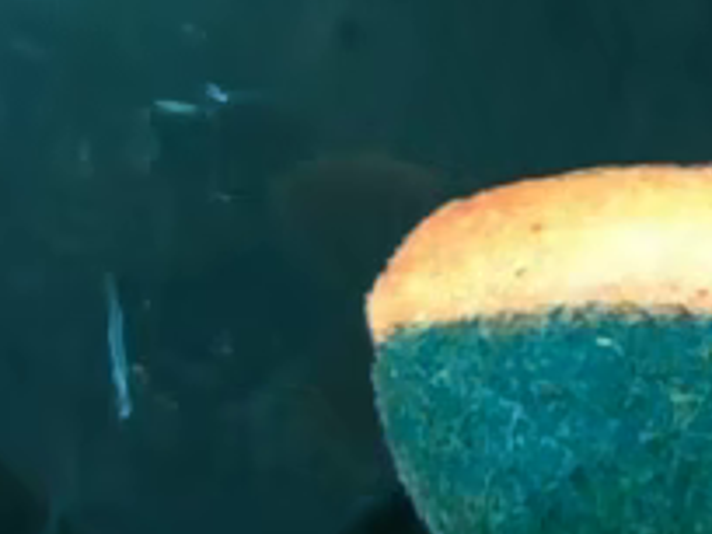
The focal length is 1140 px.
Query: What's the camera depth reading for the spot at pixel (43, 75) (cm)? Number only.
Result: 24.2
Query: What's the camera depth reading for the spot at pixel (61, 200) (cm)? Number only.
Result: 24.4
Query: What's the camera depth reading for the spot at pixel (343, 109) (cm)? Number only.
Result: 24.6
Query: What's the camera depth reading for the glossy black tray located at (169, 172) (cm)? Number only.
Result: 24.5
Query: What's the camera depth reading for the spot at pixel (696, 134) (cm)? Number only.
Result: 25.1
